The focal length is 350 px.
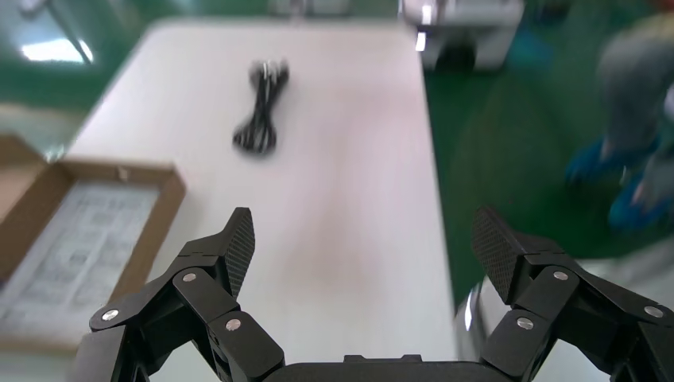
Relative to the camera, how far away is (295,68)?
64.4cm

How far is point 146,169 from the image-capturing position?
461 mm

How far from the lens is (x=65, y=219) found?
0.461 metres

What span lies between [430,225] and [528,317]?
36.9 centimetres

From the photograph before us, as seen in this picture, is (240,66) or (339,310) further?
(240,66)

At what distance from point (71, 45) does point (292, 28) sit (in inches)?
83.31

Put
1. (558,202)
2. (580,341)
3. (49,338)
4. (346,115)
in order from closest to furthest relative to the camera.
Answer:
(580,341) → (49,338) → (346,115) → (558,202)

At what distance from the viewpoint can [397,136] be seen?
540mm

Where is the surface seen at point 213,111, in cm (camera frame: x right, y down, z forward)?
(-21.0, -14.1, 58.2)

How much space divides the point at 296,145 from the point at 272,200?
10.6 centimetres

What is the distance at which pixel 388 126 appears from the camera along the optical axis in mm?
553

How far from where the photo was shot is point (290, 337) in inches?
14.76

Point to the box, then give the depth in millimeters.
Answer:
[159, 227], 428 millimeters

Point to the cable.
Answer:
(261,115)

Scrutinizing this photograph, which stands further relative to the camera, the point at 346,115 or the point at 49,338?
the point at 346,115

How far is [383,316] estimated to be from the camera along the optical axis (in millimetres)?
385

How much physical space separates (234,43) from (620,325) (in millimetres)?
750

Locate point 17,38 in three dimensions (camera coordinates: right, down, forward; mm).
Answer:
(-1983, -971, 2133)

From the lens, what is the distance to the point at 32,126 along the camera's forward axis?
5.545 feet
